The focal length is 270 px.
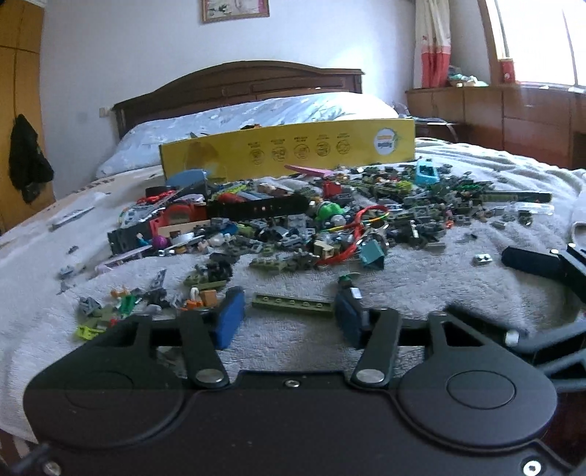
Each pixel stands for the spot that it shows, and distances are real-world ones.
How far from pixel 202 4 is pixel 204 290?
2540mm

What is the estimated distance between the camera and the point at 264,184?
1.235 ft

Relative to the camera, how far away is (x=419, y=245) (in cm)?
20.0

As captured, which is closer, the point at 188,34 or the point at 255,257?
the point at 255,257

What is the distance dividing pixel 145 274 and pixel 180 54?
232.6cm

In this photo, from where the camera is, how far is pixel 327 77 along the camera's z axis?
80.30 inches

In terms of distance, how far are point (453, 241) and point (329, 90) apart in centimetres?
223.2

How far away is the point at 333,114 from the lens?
1448 millimetres

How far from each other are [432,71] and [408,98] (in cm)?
38.4

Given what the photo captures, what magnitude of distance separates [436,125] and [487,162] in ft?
3.98

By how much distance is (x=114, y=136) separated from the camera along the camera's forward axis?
1.90 metres

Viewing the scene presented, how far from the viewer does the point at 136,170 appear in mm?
1297

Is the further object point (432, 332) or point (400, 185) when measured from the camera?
point (400, 185)

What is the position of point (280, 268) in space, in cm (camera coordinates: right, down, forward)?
(-0.8, 2.7, 19.1)

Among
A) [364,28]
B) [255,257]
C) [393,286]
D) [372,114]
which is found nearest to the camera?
[393,286]

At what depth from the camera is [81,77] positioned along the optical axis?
5.288ft

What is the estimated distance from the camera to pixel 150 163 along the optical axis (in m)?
1.35

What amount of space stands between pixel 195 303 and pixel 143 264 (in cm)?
8.1

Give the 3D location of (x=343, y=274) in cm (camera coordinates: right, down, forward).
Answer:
(3.4, 2.9, 17.9)

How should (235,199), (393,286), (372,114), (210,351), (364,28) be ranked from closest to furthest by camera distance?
(210,351), (393,286), (235,199), (372,114), (364,28)

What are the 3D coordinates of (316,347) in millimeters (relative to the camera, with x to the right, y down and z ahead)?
(12, 59, 130)

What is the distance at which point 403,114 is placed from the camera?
6.202 feet
